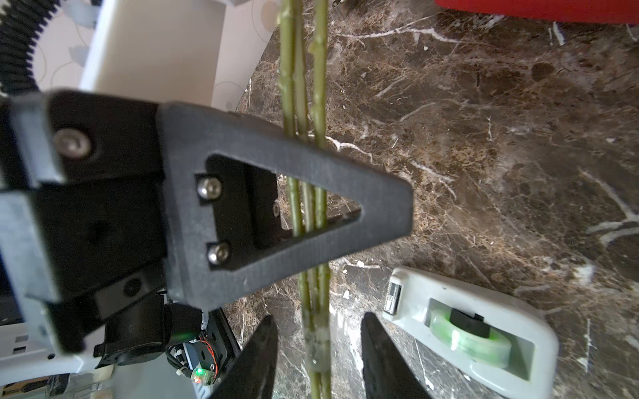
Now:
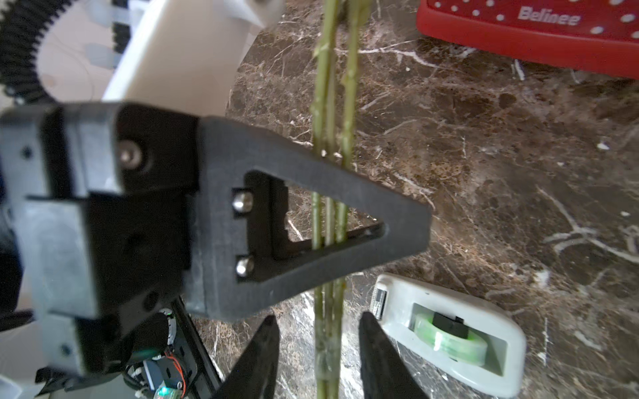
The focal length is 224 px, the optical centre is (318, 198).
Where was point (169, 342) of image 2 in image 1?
[202, 328]
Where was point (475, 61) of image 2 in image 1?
[504, 30]
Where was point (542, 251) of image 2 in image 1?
[585, 243]
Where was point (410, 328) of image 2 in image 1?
[426, 324]
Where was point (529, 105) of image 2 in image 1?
[570, 74]
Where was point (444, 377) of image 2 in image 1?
[466, 377]
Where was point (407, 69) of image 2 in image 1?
[425, 48]
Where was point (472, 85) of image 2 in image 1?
[499, 58]
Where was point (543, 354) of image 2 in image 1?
[585, 360]
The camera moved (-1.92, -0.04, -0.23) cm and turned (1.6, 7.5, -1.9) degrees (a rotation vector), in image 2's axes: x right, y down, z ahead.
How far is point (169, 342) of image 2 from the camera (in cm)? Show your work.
Same point in image 1: (202, 328)
Lens distortion: small, but non-square pixels can throw off triangulation
Depth by eye ≈ 35.9 cm
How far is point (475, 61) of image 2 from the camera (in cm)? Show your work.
Same point in image 1: (504, 30)
Lens distortion: small, but non-square pixels can throw off triangulation
Depth by eye ≈ 26.6 cm
